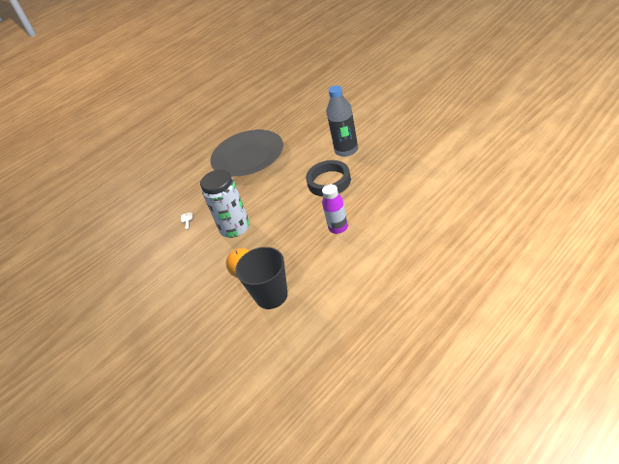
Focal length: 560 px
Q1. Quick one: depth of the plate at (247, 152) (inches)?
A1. Judging by eye, the plate at (247, 152) is 56.4 in from the camera.

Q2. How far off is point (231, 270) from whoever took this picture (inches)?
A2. Point (231, 270) sits 43.3 in from the camera.

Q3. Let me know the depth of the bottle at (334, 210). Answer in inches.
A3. The photo places the bottle at (334, 210) at a depth of 44.1 in.

